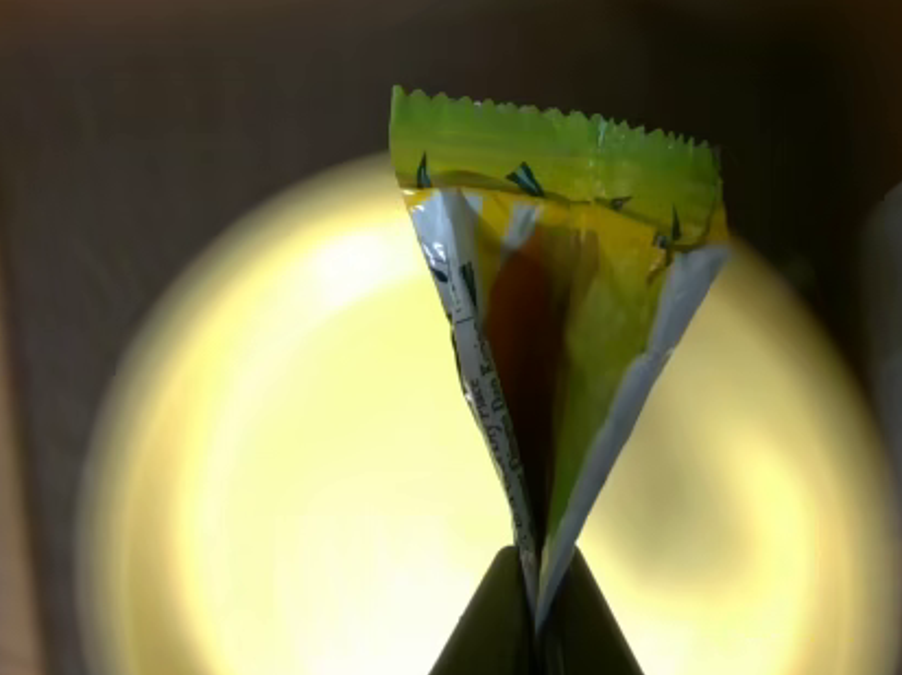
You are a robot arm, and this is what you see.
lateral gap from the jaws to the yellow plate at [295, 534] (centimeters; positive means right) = -6.7
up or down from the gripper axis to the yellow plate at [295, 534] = down
